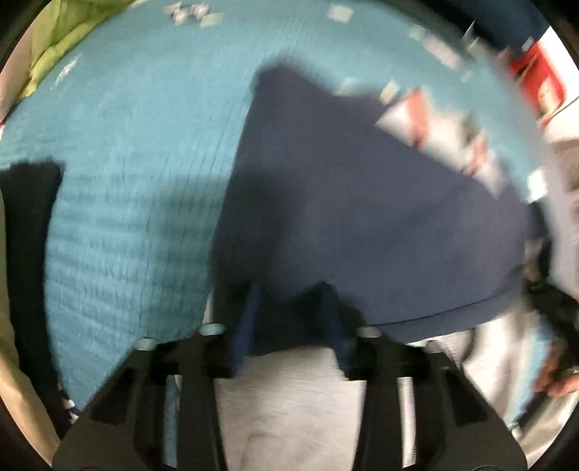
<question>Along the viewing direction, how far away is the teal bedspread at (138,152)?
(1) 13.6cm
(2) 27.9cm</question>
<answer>(1)</answer>
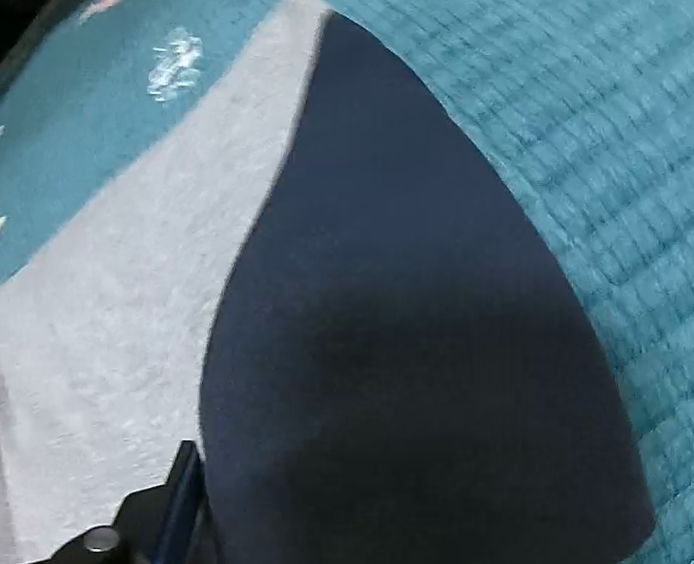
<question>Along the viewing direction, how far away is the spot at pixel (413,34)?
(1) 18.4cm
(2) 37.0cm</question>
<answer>(1)</answer>
